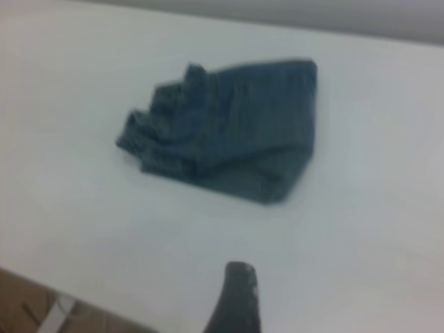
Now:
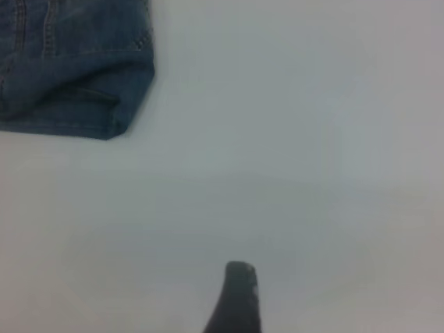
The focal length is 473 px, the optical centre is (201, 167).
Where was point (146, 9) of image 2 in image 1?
[312, 99]
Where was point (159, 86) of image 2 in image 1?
[314, 166]
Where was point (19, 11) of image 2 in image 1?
[212, 91]
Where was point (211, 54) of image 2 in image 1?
[364, 144]
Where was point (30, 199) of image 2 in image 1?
[203, 244]
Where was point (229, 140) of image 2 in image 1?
[370, 225]
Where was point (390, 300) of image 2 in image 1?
out of view
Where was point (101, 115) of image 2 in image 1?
[265, 186]
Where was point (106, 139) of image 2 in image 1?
[266, 205]
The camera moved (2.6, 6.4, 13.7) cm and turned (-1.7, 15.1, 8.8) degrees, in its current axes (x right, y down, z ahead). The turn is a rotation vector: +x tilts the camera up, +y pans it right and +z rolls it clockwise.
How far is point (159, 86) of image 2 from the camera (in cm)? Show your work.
In image 1: (314, 166)
Lens distortion: small
Corrected for the turn = (314, 166) rotated by (1.7, -15.1, -8.8) degrees = (185, 145)
Disparity in y = 145 - 86 = 59 px
Pixels from centre = 145 - 167 = -22 px
Depth = (focal length × move down - pixels from centre × move ahead) / disparity = (473 × 6.4 - (-22) × 13.7) / 59 = (3027.2 - (-301.4)) / 59 = 3328.6 / 59 = 56.4 cm
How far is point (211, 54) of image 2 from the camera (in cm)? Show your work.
In image 1: (364, 144)
Lens distortion: small
Corrected for the turn = (364, 144) rotated by (1.7, -15.1, -8.8) degrees = (228, 117)
Disparity in y = 117 - 54 = 63 px
Pixels from centre = 117 - 167 = -50 px
Depth = (focal length × move down - pixels from centre × move ahead) / disparity = (473 × 6.4 - (-50) × 13.7) / 63 = (3027.2 - (-685)) / 63 = 3712.2 / 63 = 58.9 cm
